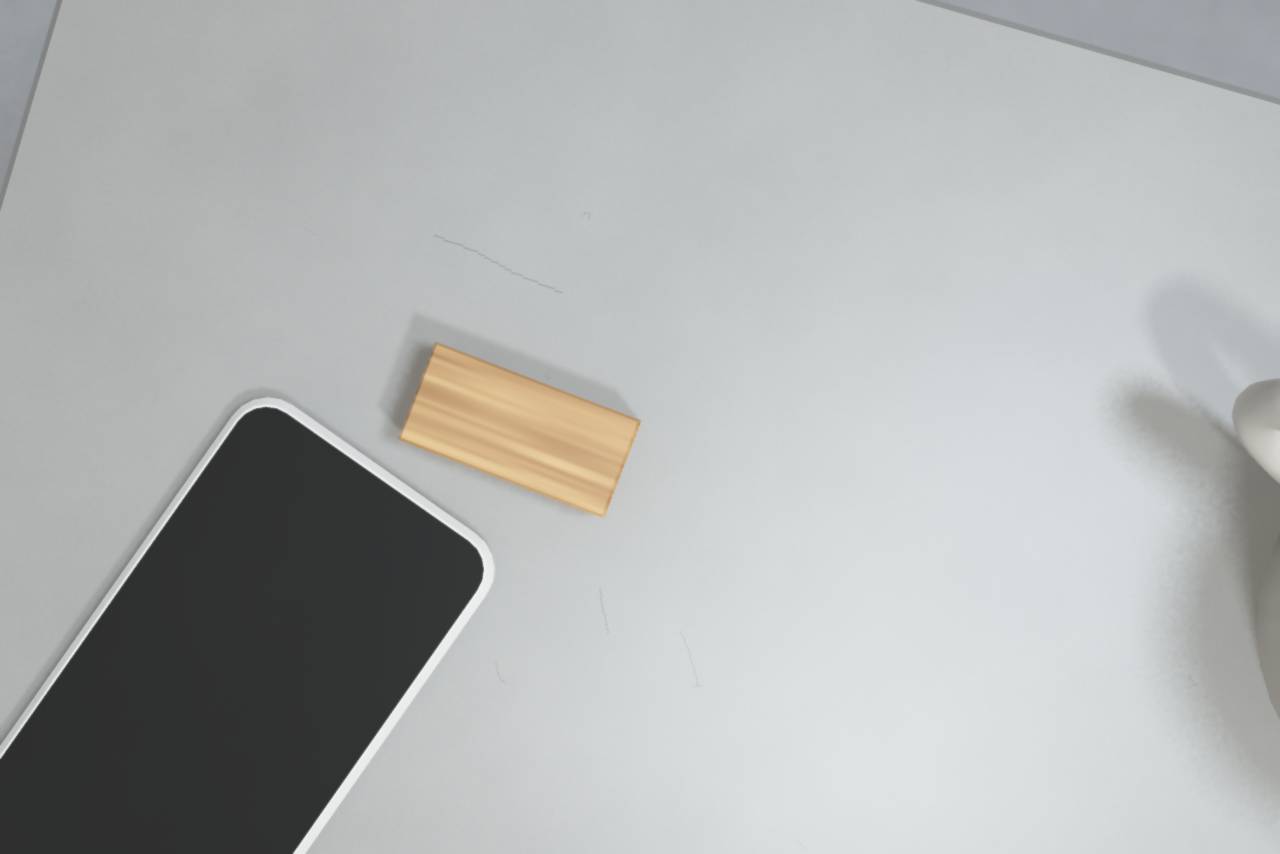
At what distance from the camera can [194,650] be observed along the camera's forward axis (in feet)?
1.205

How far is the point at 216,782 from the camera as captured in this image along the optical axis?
0.367 meters

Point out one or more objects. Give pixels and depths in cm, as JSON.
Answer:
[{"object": "block", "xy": [519, 429], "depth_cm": 35.6}]

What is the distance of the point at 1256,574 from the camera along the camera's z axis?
14.79 inches

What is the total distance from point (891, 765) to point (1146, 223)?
0.438 ft

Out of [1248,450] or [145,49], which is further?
[145,49]

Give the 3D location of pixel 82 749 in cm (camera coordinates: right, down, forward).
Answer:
(-12.1, 7.0, 36.7)

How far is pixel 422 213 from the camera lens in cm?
37.7

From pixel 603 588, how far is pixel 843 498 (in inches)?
2.25

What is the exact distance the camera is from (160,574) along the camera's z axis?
0.367 meters

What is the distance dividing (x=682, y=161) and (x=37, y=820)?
20.2 cm

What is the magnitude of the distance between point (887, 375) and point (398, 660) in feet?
0.410

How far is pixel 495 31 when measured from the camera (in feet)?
1.238

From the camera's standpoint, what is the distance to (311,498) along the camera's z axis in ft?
1.206

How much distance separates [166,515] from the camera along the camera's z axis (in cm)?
36.8

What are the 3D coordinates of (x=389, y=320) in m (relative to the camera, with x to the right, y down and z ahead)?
(-0.056, -0.024, 0.377)
